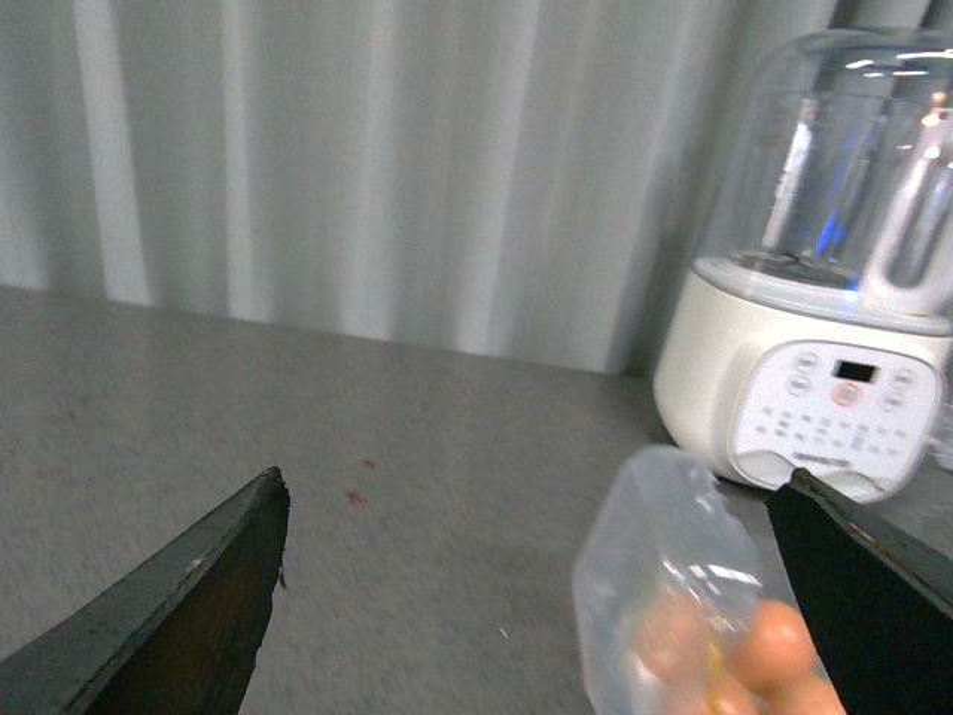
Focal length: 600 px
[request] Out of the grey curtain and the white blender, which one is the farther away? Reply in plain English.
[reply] Of the grey curtain and the white blender, the more distant from the viewpoint is the grey curtain.
